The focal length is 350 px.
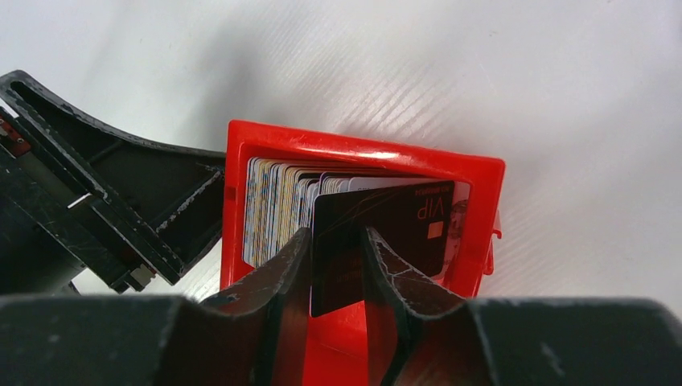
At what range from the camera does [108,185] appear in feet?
0.457

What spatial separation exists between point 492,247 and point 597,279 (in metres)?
0.053

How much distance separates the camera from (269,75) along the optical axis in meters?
0.235

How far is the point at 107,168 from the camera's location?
150 mm

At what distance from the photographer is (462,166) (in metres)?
0.146

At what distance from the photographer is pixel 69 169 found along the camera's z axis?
13.7cm

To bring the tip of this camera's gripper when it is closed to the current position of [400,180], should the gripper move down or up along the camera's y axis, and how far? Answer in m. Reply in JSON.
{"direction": "up", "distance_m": 0.023}

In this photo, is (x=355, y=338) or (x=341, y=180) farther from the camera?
(x=355, y=338)

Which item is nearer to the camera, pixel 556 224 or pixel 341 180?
pixel 341 180

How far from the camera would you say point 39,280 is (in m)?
0.145

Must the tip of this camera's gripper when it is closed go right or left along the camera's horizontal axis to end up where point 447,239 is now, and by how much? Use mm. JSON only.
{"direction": "right", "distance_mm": 53}

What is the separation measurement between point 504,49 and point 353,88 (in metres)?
0.085

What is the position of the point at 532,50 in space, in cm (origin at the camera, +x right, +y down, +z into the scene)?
(9.8, -7.3, 17.5)

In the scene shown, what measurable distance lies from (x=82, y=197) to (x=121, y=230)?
0.022 m

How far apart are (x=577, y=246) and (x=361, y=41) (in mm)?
165

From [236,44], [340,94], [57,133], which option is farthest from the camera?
[236,44]

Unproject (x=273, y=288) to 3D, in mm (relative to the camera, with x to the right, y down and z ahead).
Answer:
(-16, 22, 83)

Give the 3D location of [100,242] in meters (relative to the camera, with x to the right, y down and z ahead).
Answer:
(-0.102, 0.021, 0.148)

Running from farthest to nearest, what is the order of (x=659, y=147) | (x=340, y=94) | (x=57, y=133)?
(x=340, y=94)
(x=659, y=147)
(x=57, y=133)

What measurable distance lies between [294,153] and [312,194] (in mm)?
38

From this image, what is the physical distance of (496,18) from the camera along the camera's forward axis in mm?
179

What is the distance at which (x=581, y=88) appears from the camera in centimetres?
17.0

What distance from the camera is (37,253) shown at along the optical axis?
0.468 ft

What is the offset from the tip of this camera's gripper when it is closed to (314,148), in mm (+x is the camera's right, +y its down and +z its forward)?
(-10, -38, 12)

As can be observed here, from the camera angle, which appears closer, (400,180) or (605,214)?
(400,180)

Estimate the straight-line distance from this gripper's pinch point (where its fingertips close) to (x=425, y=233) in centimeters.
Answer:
4.1

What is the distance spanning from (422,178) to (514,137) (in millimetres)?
67
